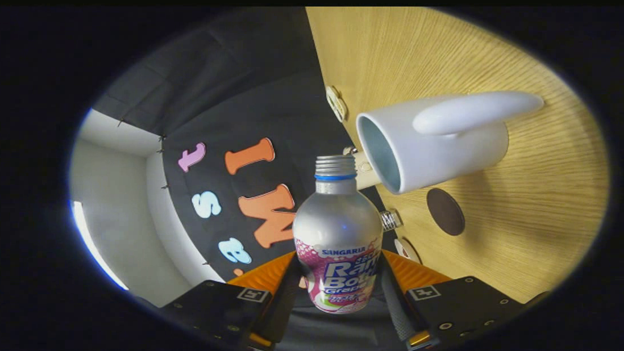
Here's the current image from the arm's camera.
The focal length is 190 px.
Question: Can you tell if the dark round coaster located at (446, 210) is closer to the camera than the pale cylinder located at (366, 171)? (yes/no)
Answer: Yes

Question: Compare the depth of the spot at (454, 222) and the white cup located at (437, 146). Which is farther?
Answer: The spot at (454, 222)

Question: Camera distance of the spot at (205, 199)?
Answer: 91.7 cm

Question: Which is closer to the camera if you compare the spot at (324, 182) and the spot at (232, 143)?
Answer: The spot at (324, 182)

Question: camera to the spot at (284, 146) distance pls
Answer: 82.0 cm

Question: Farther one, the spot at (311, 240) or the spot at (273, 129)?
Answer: The spot at (273, 129)

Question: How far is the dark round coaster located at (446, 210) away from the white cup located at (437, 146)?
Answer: 15.6 cm

